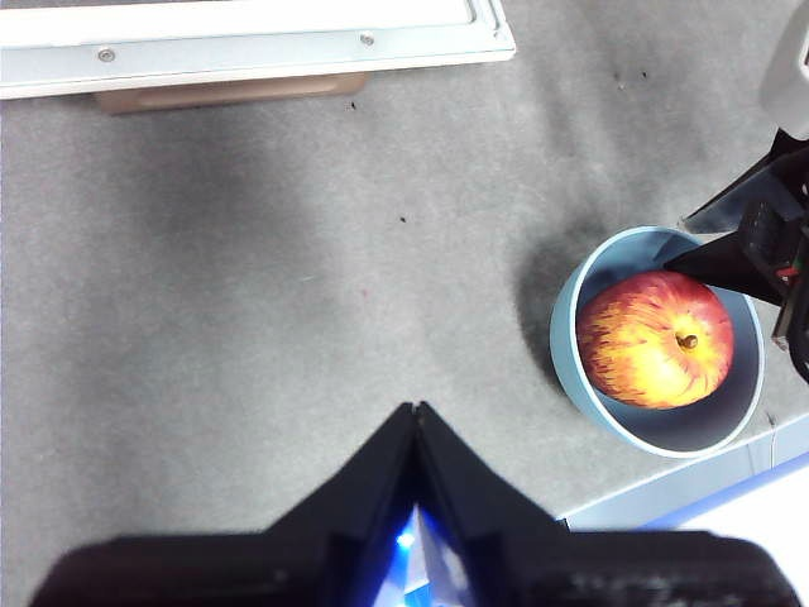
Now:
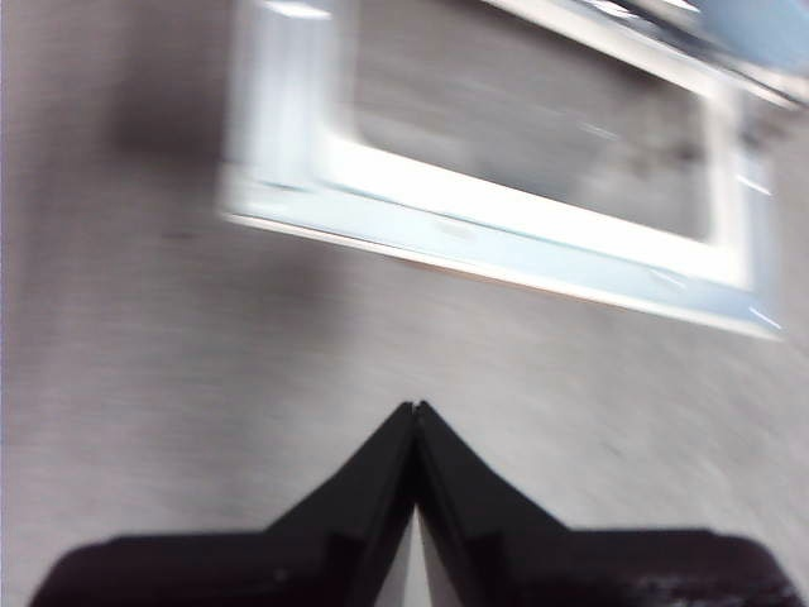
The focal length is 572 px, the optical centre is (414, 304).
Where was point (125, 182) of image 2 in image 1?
out of view
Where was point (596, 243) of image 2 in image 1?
[268, 25]
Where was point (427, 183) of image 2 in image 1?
[63, 24]
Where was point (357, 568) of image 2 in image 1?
on the gripper
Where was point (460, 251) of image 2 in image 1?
[112, 69]
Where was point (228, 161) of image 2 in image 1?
out of view
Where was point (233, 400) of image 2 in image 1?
out of view
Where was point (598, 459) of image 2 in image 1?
[387, 231]
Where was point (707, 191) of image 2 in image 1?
out of view
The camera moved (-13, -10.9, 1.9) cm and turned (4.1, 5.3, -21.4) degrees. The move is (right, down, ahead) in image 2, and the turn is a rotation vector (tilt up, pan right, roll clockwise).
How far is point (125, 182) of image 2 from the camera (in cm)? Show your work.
Match in image 1: out of view, so can't triangulate
Depth ~ 22.0 cm
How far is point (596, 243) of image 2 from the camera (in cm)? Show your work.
Match in image 1: (268, 25)
Lens distortion: small
Without the rotation = (268, 25) rotated by (-4.1, -5.3, 21.4) degrees = (322, 26)
Disparity in x = 322 - 596 = -274 px
Pixels from centre = 322 - 414 = -92 px
Depth = (focal length * move right - pixels from centre * move ahead) / disparity = (572 * (-13) - (-92) * 1.9) / (-274) = (-7436 - (-174.8)) / (-274) = -7261.2 / (-274) = 26.5 cm
